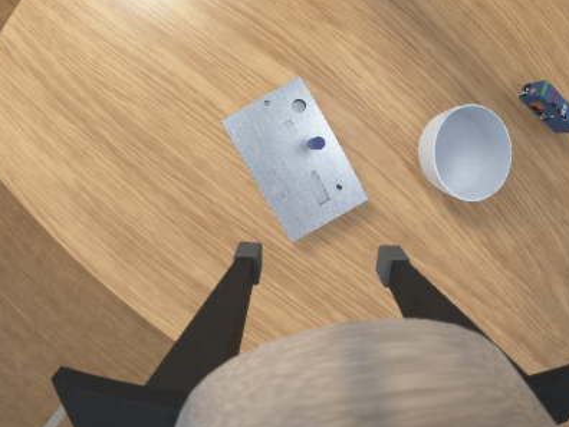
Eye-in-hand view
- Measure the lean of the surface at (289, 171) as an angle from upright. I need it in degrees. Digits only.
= 90
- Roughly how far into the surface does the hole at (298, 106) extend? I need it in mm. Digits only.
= 17
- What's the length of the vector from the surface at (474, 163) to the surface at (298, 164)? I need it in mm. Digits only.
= 215
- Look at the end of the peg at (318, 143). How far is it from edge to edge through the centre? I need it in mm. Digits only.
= 12
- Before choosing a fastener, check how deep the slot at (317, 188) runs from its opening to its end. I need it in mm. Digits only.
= 11
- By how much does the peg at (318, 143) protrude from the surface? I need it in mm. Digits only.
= 56
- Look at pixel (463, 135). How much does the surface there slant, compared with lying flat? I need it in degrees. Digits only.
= 0
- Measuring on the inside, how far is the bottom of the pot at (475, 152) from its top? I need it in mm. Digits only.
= 47
